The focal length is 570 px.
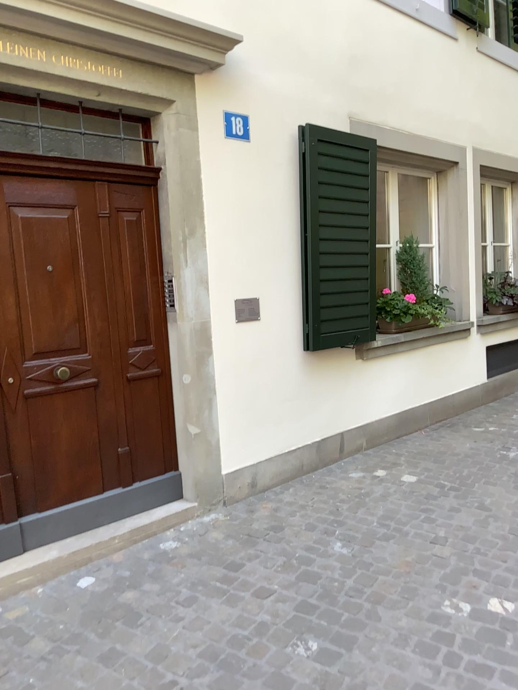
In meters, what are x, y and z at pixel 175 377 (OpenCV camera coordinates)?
(-0.50, 0.20, 3.37)

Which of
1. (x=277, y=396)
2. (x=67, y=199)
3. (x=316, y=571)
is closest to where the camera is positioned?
(x=316, y=571)

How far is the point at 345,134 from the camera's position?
405 centimetres

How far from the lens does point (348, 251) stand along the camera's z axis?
4.14m

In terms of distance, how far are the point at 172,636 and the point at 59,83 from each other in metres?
2.58

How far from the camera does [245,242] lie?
363cm

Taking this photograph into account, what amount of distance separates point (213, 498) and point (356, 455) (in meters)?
1.35

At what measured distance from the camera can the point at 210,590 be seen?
2625mm

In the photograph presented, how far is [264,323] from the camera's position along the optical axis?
3766 mm

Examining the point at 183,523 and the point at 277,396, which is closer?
the point at 183,523

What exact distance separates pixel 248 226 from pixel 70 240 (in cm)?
113

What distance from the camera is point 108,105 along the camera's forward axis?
121 inches

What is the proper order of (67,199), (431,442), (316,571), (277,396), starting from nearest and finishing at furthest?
(316,571)
(67,199)
(277,396)
(431,442)

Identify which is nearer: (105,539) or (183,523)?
(105,539)

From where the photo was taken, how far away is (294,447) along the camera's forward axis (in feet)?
13.0

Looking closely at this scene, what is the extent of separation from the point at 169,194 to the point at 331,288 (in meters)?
1.36

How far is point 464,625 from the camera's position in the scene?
91.5 inches

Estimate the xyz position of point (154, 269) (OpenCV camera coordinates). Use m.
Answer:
(-0.62, -0.43, 3.38)

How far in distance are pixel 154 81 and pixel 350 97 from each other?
5.77 feet

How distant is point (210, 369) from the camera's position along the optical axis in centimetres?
344

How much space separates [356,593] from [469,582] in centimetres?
53

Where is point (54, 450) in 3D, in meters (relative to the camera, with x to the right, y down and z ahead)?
(-1.08, 0.56, 3.01)

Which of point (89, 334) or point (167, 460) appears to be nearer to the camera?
point (89, 334)
